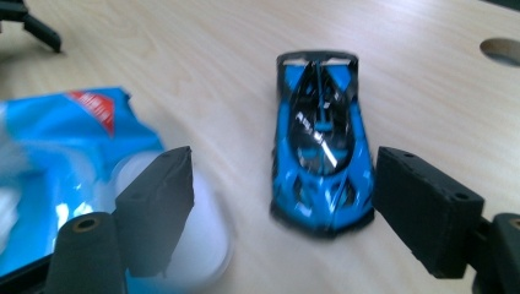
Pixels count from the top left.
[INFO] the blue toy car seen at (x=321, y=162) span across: 6.1 centimetres
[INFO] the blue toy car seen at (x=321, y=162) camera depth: 17.1 centimetres
